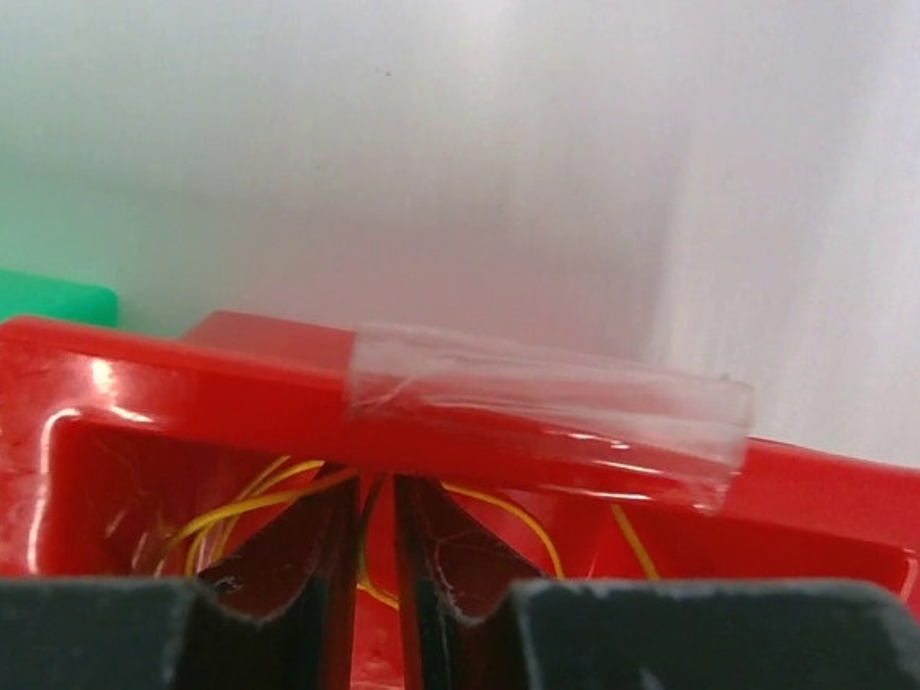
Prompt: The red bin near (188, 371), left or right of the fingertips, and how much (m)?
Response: 0.019 left

